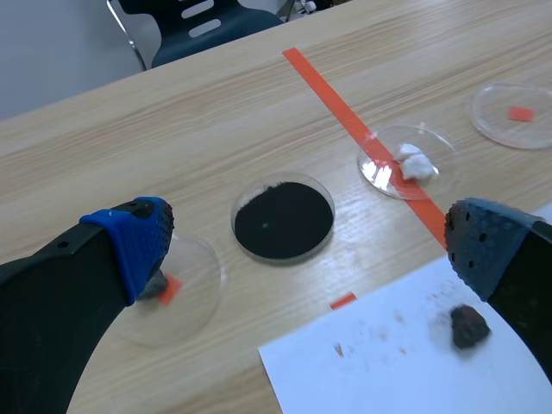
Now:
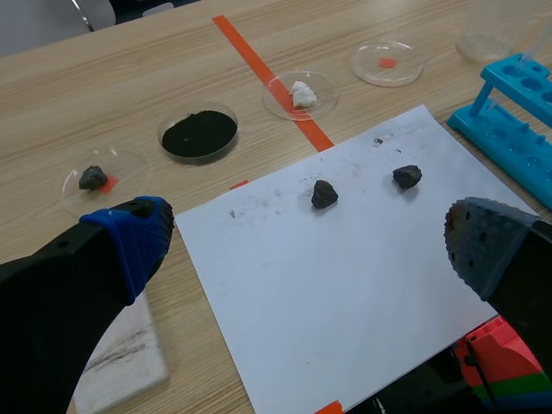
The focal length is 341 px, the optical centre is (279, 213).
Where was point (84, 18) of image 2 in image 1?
[131, 42]
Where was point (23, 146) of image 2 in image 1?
[67, 225]
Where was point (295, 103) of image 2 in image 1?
[406, 175]
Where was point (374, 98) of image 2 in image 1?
[511, 167]
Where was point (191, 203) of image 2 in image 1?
[279, 326]
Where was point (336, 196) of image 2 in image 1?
[488, 330]
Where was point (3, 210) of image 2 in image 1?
hidden
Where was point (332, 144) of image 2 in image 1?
hidden
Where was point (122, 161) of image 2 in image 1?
[185, 255]
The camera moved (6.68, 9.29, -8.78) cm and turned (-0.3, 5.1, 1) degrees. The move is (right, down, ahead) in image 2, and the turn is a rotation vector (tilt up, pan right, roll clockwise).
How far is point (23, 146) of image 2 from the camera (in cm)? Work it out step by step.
Match in image 1: (67, 225)
Lens distortion: small
Without the rotation = (67, 225) rotated by (0.3, -5.1, -1) degrees = (23, 228)
Shift in y = 228 - 146 = 82 px
Pixels from centre = 228 - 213 = 15 px
Depth = (focal length × move down - pixels from centre × move ahead) / shift = (341 × 9.29 - 15 × (-8.78)) / 82 = (3167.89 - (-131.7)) / 82 = 3299.59 / 82 = 40.2 cm
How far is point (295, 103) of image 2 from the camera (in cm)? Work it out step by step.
Match in image 1: (406, 175)
Lens distortion: small
Without the rotation = (406, 175) rotated by (0.3, -5.1, -1) degrees = (372, 172)
Shift in x = 372 - 295 = 77 px
Pixels from centre = 372 - 279 = 93 px
Depth = (focal length × move right - pixels from centre × move ahead) / shift = (341 × 6.68 - 93 × (-8.78)) / 77 = (2277.88 - (-816.54)) / 77 = 3094.42 / 77 = 40.2 cm
